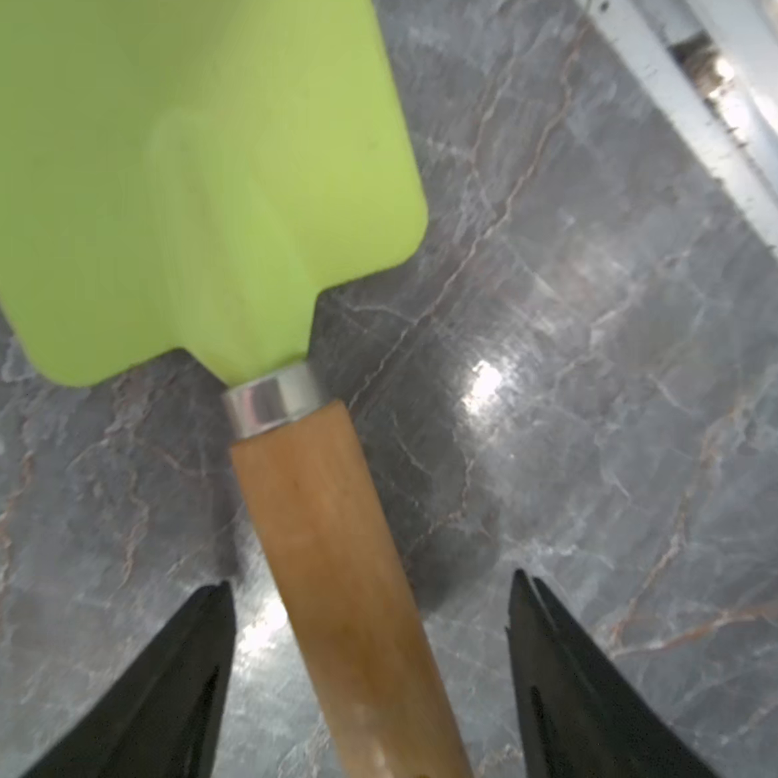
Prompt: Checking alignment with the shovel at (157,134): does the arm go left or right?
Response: In this image, the shovel at (157,134) sits on the gripper's left.

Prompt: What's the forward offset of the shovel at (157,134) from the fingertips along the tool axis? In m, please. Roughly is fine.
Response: Ignoring sideways offset, the shovel at (157,134) is ahead of the fingertips along the gripper's axis by 0.02 m.

